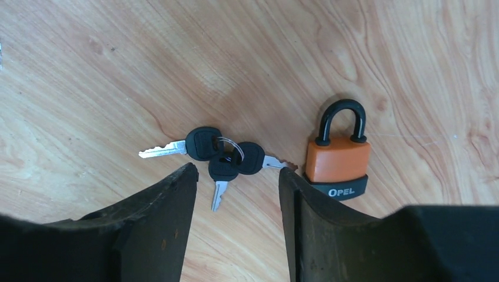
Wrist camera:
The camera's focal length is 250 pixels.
How far is the padlock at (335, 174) from where the picture was taken?

approximately 17.4 centimetres

How far must I translate sideways so my jaws align with the padlock?

right: 6.7 centimetres

Guess how far the black-headed key at (257, 161) is from the lens.

approximately 17.3 centimetres

Determine whether the gripper is lined up with the black-headed key at (257, 161) to a tolerance of 1 centimetre. Reply YES or NO.

NO

